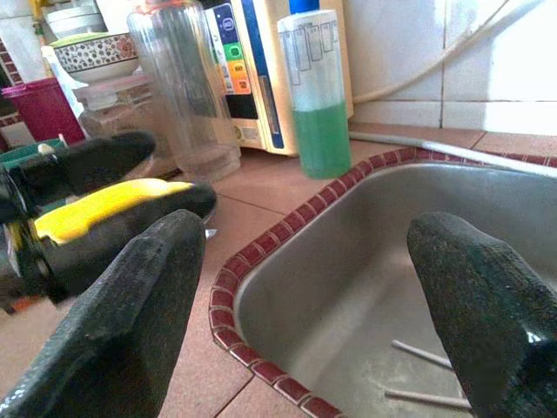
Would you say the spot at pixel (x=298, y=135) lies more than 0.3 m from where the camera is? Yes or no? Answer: yes
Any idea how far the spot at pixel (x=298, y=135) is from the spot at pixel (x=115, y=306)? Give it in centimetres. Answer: 35.6
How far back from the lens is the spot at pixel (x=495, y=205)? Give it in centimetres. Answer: 37.5
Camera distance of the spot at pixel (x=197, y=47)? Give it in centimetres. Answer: 41.8
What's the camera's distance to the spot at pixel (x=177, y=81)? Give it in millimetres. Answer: 421
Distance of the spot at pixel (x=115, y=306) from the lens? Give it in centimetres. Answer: 5.9
